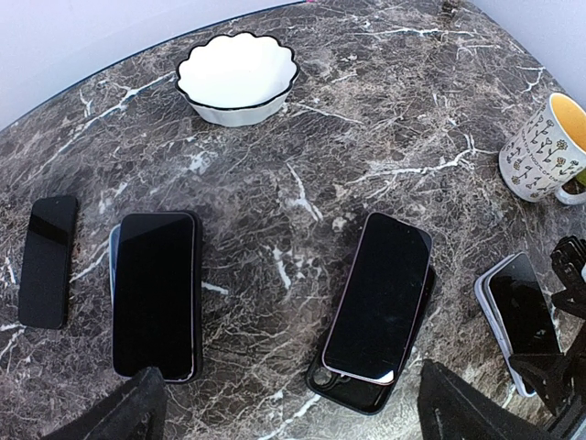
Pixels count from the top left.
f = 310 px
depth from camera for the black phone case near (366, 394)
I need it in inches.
approx. 9.3in
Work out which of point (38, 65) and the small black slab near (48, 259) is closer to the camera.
the small black slab near (48, 259)
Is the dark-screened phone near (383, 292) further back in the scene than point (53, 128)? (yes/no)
no
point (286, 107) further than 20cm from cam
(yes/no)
yes
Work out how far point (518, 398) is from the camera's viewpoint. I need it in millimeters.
approx. 232mm
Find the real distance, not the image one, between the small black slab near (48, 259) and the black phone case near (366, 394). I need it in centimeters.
approx. 34.2cm
